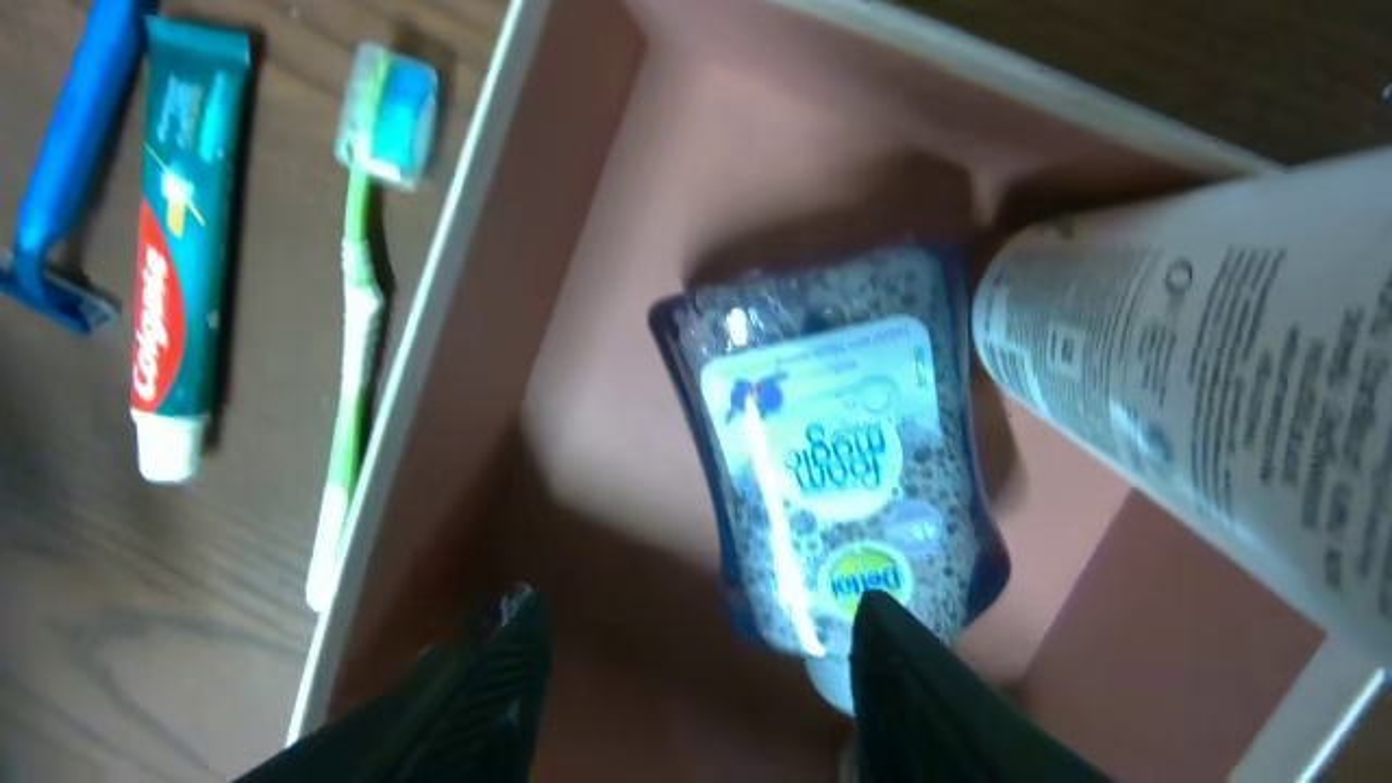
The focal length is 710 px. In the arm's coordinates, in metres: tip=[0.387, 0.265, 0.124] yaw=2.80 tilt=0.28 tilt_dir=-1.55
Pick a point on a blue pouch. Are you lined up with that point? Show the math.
Blue pouch: at (838, 470)
Where the gripper would land: (726, 467)
Error right in the image ≈ 0.028 m
Error up in the image ≈ 0.001 m
Image right, in the arm's axes = (cos(yaw), sin(yaw)) = (cos(2.80), sin(2.80)) = (-0.942, 0.335)
Image up, in the arm's axes = (-sin(yaw), cos(yaw)) = (-0.335, -0.942)
Move = error right × image right + error up × image up = 0.028 × (-0.942, 0.335) + 0.001 × (-0.335, -0.942) = (-0.027, 0.008) m
Target = tip + move = (0.387, 0.265) + (-0.027, 0.008) = (0.360, 0.273) m
Length of the move = √((-0.027)² + 0.008²) = 0.028 m
Lined up (within 0.02 m)? 0.028 ≥ 0.02, so no
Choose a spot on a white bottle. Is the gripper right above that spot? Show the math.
White bottle: at (1219, 373)
Where the gripper would land: (726, 467)
Error right in the image ≈ 0.065 m
Error up in the image ≈ 0.038 m
Image right, in the arm's axes = (cos(yaw), sin(yaw)) = (cos(2.80), sin(2.80)) = (-0.942, 0.335)
Image up, in the arm's axes = (-sin(yaw), cos(yaw)) = (-0.335, -0.942)
Move = error right × image right + error up × image up = 0.065 × (-0.942, 0.335) + 0.038 × (-0.335, -0.942) = (-0.074, -0.014) m
Target = tip + move = (0.387, 0.265) + (-0.074, -0.014) = (0.313, 0.251) m
Length of the move = √((-0.074)² + (-0.014)²) = 0.075 m
Lined up (within 0.02 m)? 0.075 ≥ 0.02, so no
